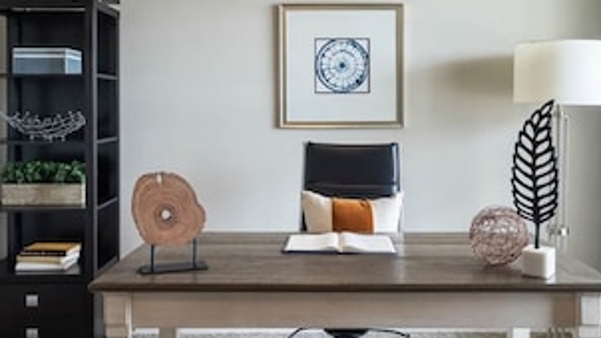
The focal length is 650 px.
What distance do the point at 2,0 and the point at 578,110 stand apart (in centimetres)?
319

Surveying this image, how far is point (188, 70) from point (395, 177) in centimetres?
149

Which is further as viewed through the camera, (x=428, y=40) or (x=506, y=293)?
(x=428, y=40)

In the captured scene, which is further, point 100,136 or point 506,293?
point 100,136

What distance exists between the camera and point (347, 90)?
3785 mm

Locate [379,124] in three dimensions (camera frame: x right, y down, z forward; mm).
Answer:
(464, -265, 3789)

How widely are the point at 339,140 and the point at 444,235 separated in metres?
1.35

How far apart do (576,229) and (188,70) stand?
246 centimetres

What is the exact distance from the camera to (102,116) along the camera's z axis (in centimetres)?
377

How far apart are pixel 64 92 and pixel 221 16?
0.98m

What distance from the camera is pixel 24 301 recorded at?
334 cm

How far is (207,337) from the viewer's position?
149 inches

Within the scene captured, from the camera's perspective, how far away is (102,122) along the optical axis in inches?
148

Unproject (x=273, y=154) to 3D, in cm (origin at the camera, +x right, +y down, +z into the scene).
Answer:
(-15, -9, 383)

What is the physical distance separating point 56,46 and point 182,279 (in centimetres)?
222

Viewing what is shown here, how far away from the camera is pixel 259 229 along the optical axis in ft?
12.7

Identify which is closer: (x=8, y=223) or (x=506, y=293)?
(x=506, y=293)

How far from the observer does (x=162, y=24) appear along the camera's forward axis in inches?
149

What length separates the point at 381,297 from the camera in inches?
75.3

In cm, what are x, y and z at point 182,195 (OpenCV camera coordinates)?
(-36, 8, 204)

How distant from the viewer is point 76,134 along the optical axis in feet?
11.9
